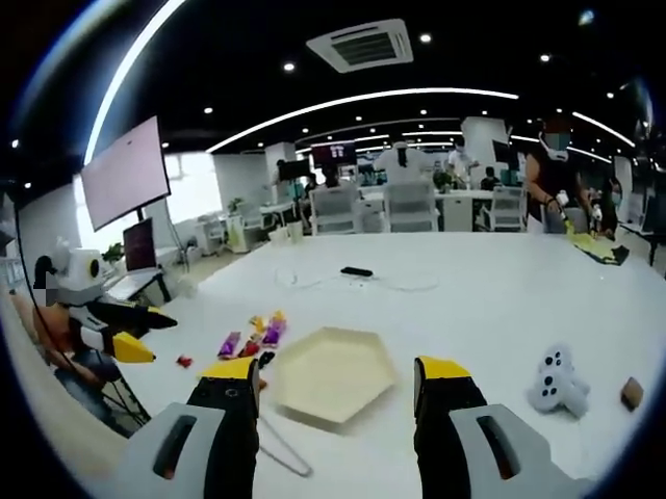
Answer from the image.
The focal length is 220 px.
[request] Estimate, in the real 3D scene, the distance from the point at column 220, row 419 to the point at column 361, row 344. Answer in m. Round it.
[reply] 0.38
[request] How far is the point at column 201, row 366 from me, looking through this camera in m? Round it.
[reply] 0.38
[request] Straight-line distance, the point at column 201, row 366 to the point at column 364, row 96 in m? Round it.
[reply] 4.32
